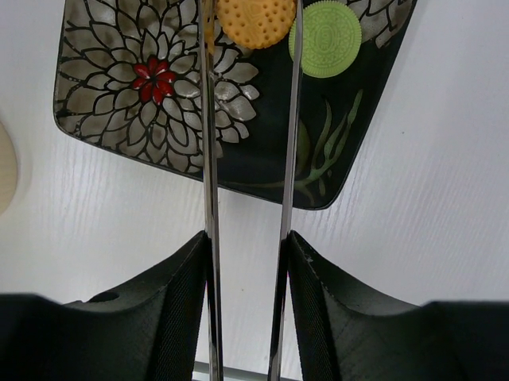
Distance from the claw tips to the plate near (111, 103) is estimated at 13.2 cm.
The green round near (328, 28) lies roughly 13.6 cm from the fingertips.
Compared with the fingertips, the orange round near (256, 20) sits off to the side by 0.5 cm right.
